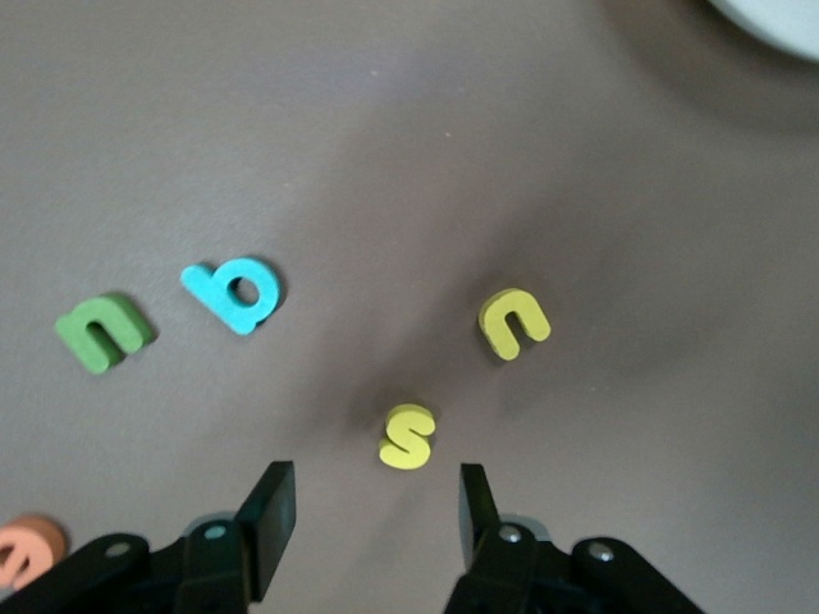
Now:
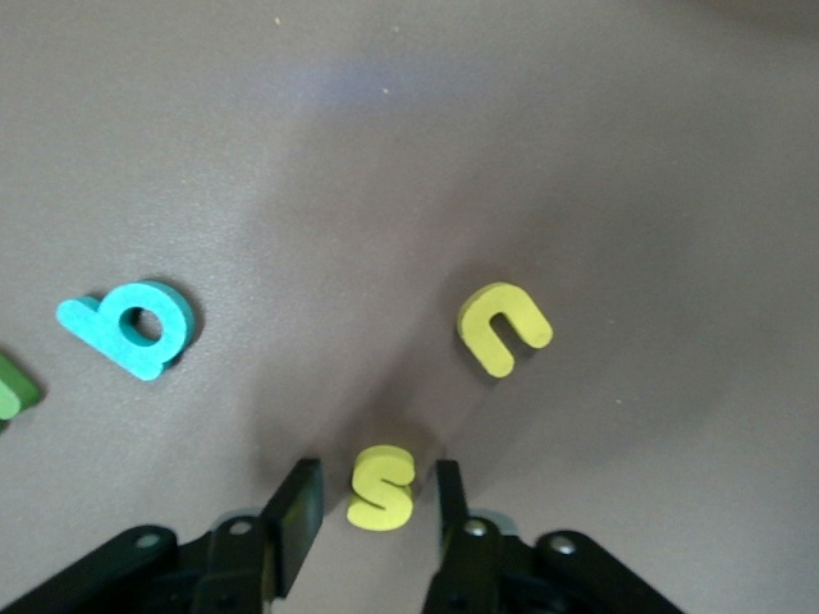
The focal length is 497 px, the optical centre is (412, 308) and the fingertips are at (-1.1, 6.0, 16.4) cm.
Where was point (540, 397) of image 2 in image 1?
[535, 379]
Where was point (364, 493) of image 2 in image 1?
[394, 438]
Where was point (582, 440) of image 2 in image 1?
[563, 416]
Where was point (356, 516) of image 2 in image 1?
[386, 455]
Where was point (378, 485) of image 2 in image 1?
[405, 433]
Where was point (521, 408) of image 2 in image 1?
[520, 386]
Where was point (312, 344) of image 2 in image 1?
[366, 319]
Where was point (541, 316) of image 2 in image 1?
[544, 317]
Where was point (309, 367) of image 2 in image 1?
[361, 337]
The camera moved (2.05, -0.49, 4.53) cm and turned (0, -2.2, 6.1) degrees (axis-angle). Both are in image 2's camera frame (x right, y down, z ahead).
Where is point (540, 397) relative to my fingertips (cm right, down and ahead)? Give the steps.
Same point in image 1: (535, 379)
Lens distortion: small
Without the rotation = (535, 379) rotated by (0, 2.2, -6.1) degrees = (562, 365)
Disparity in y = 365 - 397 = -32 px
Pixels from centre = 365 - 308 = 57 px
Depth = (focal length * move down - pixels from centre * move ahead) / disparity = (497 * (-0.49) - 57 * 4.53) / (-32) = (-243.53 - 258.21) / (-32) = -501.74 / (-32) = 15.7 cm
Right of the camera = (x - centre x) * depth / focal length = (540 - 412) * 15.7 / 497 = 4.0 cm
Down from the camera = (y - centre y) * depth / focal length = (397 - 308) * 15.7 / 497 = 2.8 cm
From the fingertips = (right, down, depth) - fingertips = (4.0, 2.8, 15.7) - (-1.1, 6.0, 16.4) = (5.1, -3.2, -0.7) cm
If I closed now, would that point be between the fingertips? no
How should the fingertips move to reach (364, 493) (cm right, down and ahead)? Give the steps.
Same point in image 1: (394, 438)
Lens distortion: small
Without the rotation = (394, 438) rotated by (0, 2.2, -6.1) degrees = (427, 438)
Disparity in x = 427 - 364 = 63 px
Pixels from centre = 427 - 412 = 15 px
Depth = (focal length * move right - pixels from centre * move ahead) / disparity = (497 * 2.05 - 15 * 4.53) / 63 = (1018.85 - 67.95) / 63 = 950.9 / 63 = 15.1 cm
Right of the camera = (x - centre x) * depth / focal length = (364 - 412) * 15.1 / 497 = -1.5 cm
Down from the camera = (y - centre y) * depth / focal length = (493 - 308) * 15.1 / 497 = 5.6 cm
From the fingertips = (right, down, depth) - fingertips = (-1.5, 5.6, 15.1) - (-1.1, 6.0, 16.4) = (-0.4, -0.4, -1.3) cm
If I closed now, would that point be between the fingertips? yes
